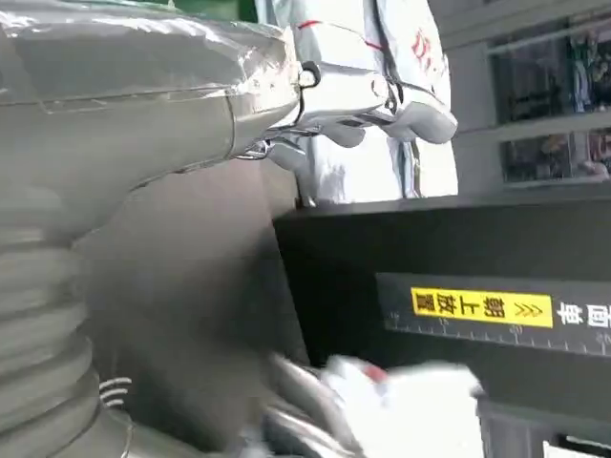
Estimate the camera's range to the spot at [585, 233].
Approx. 201 mm.

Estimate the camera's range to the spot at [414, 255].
Approx. 267 mm.

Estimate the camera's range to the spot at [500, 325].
Approx. 245 mm.

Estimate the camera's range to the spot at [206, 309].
Approx. 288 mm.

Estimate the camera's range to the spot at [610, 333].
Approx. 207 mm.

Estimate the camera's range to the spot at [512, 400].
Approx. 256 mm.

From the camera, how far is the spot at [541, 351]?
Approx. 233 mm.

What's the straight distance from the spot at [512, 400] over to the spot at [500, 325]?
Approx. 55 mm.

